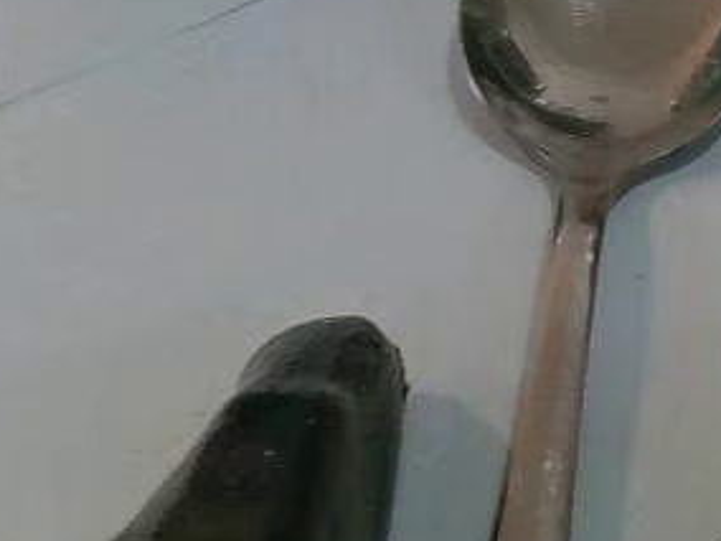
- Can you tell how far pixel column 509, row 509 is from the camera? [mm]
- From where the picture was taken, pixel column 509, row 509 is about 97 mm away.
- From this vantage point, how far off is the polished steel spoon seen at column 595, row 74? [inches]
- In this image, the depth of the polished steel spoon seen at column 595, row 74 is roughly 4.8 in.
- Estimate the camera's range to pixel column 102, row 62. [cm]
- The range from the camera to pixel column 102, row 62 is 16.0 cm.
